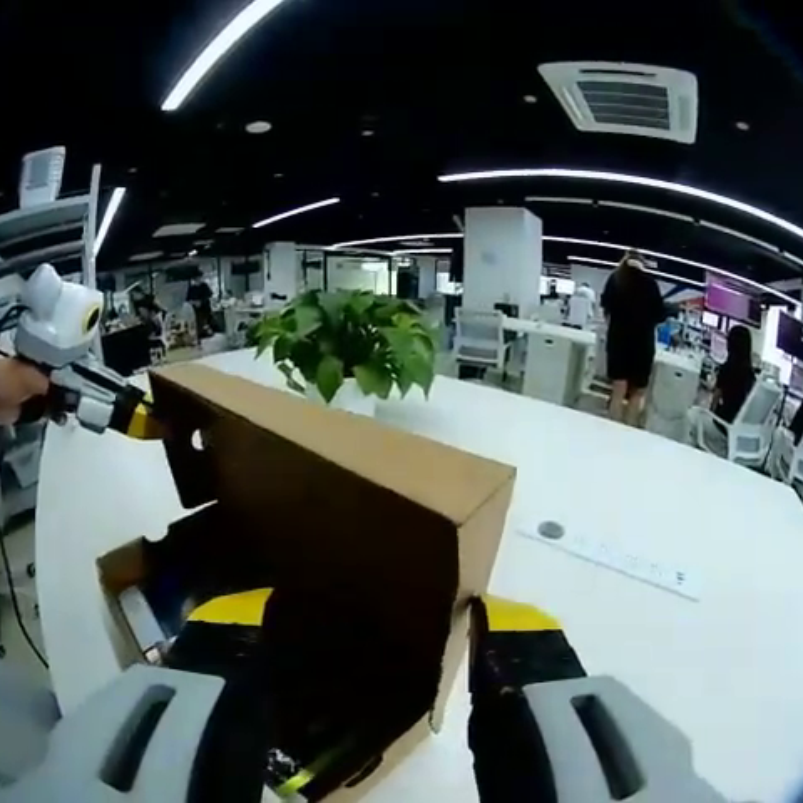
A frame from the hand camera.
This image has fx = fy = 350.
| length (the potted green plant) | 36cm |
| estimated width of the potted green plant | 17cm |
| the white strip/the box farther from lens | The white strip |
